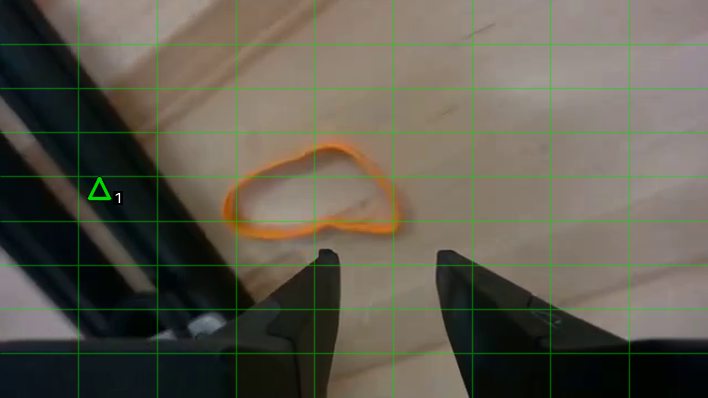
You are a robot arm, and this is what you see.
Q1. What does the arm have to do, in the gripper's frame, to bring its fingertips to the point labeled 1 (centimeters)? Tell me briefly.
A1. Looks like 10.7 centimeters to the left, 1.5 centimeters up and 3.1 centimeters forward.

